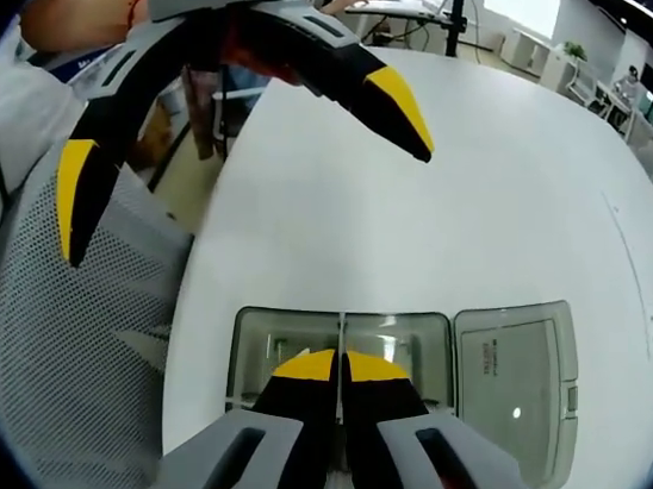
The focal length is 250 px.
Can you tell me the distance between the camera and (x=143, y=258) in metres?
0.174

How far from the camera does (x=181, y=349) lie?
0.161m

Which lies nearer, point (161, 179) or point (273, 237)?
point (273, 237)

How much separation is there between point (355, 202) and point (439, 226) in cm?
7.7

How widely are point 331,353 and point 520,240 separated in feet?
0.677

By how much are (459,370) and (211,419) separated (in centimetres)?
16.7

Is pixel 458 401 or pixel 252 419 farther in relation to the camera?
pixel 458 401

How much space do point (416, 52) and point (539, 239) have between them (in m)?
0.537

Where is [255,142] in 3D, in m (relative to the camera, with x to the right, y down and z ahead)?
(-0.086, -0.122, 0.277)

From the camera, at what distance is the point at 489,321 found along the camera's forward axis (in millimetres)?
127

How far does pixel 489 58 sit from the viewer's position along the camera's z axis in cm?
261.4

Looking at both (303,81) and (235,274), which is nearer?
(303,81)

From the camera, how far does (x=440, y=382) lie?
0.382ft

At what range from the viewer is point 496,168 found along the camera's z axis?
0.238m

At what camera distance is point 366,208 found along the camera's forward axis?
21.5cm

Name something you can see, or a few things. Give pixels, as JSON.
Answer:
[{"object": "divider", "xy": [340, 327]}]

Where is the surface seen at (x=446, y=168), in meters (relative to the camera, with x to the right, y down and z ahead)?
(0.126, -0.081, 0.238)

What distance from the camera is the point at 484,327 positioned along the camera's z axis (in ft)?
0.419
